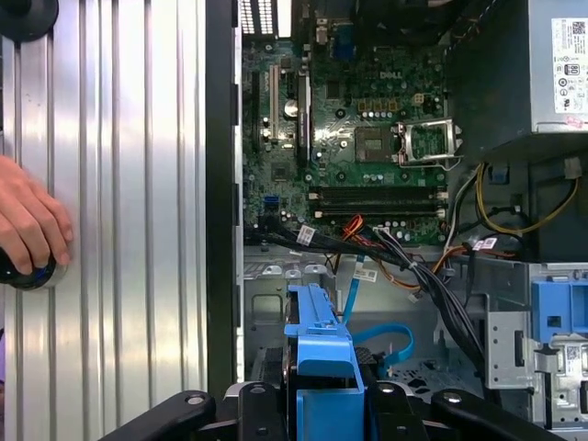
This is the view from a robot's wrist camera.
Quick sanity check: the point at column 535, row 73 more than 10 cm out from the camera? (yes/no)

yes

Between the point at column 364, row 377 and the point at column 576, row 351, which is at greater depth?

point at column 576, row 351

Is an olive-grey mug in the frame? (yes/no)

no

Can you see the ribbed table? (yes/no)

yes

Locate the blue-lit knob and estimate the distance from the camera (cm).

no blue-lit knob in view

